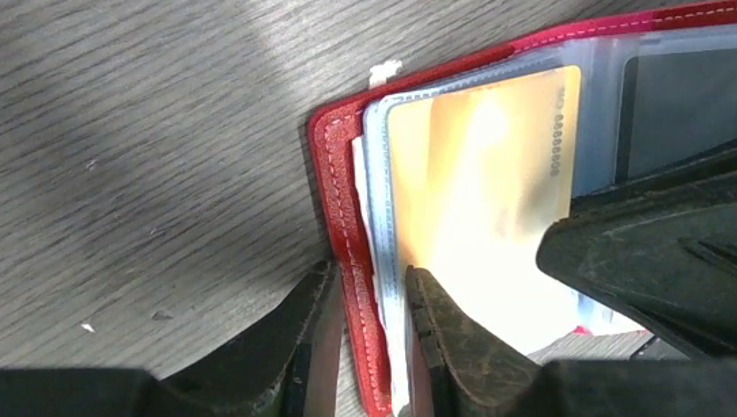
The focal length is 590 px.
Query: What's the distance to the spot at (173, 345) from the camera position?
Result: 13.7 cm
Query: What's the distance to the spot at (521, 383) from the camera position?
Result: 7.5 cm
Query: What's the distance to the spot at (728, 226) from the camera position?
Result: 12.7 cm
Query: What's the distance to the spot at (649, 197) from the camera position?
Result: 14.1 cm
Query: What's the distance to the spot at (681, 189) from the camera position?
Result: 13.6 cm
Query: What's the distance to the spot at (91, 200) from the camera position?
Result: 11.2 cm
